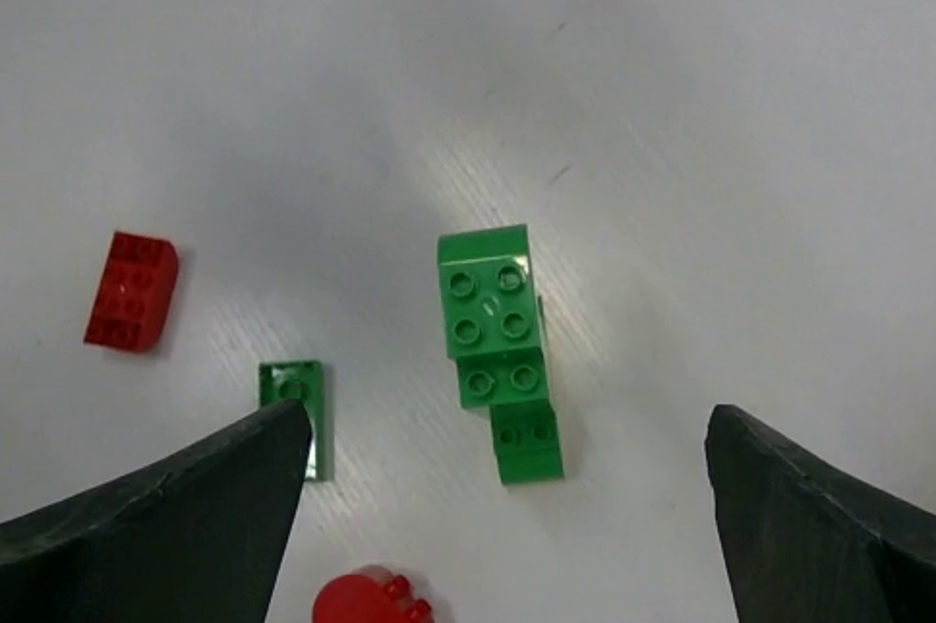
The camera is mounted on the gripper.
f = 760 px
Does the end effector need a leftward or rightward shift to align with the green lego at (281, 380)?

Confirmed: left.

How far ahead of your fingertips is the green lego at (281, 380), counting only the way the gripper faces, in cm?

15.1 centimetres in the pointing direction.

